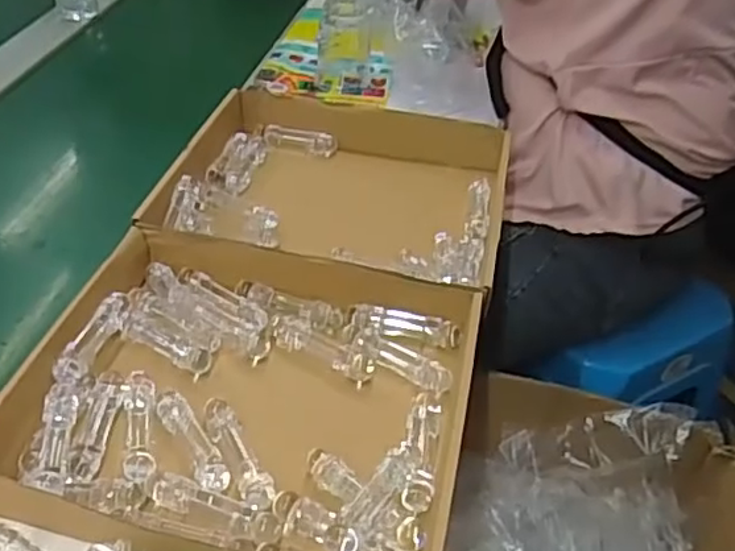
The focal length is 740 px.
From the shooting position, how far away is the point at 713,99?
890mm

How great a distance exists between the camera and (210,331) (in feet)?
1.992

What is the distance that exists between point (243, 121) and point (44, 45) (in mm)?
474

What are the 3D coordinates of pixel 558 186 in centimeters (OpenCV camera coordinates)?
(22.6, -10.5, 92.3)

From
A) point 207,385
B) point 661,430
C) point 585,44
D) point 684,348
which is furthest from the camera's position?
point 684,348

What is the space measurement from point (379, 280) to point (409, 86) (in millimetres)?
413

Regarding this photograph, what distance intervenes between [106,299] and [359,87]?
1.780 ft

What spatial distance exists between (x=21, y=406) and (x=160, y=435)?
0.325 ft

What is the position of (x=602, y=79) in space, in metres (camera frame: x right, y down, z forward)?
(0.259, -0.218, 0.872)

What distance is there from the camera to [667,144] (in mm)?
870

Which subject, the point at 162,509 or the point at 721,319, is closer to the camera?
the point at 162,509

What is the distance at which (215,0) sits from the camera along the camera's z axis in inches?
64.60

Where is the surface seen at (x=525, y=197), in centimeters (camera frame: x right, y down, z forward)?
(19.2, -9.6, 94.8)

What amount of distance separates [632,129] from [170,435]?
0.634m

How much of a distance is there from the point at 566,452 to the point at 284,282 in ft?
1.054

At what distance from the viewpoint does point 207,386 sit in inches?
22.66

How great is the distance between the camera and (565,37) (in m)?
0.868

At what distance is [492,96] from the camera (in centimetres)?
95.9

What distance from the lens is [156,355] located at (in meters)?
0.587

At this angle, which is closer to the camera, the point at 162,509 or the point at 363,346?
the point at 162,509

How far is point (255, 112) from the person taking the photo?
847 millimetres

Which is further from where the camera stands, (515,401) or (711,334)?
(711,334)

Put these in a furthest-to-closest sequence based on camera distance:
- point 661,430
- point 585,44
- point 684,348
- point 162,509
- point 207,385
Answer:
point 684,348 → point 585,44 → point 661,430 → point 207,385 → point 162,509
